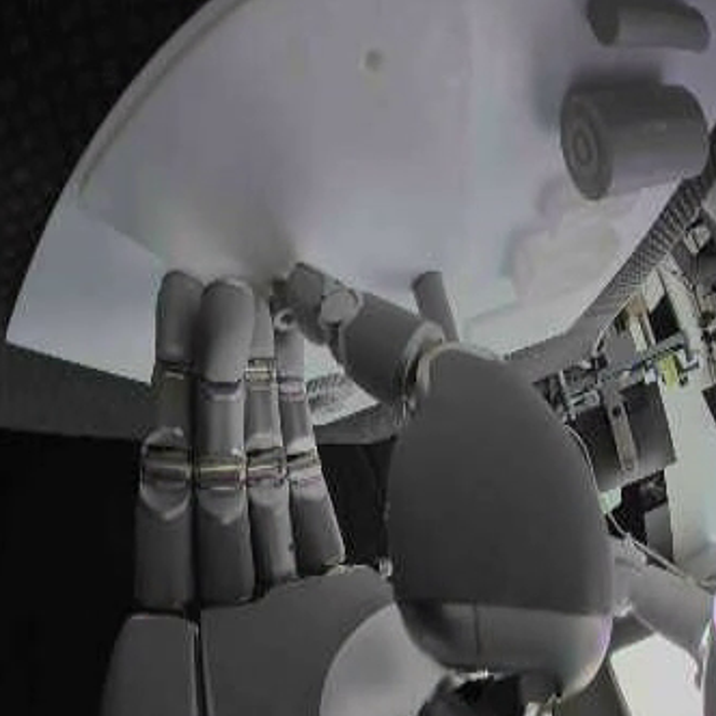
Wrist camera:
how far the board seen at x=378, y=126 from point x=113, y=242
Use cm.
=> 9.9 cm
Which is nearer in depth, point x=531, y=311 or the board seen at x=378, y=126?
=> The board seen at x=378, y=126
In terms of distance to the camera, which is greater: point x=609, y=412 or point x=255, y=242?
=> Point x=609, y=412
